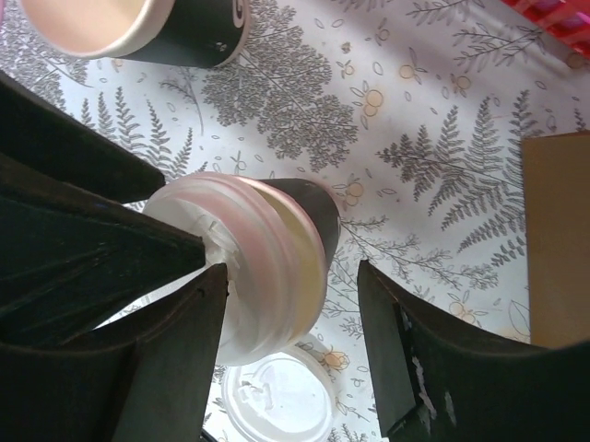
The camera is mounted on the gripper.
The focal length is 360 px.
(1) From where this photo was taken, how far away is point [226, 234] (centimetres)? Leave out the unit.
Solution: 14.4
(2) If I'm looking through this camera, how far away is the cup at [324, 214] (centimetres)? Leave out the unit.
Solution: 23.1
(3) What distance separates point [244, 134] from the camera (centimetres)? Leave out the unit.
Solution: 26.3
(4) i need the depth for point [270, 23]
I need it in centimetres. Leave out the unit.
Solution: 24.0
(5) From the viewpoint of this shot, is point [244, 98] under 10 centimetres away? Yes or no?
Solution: no
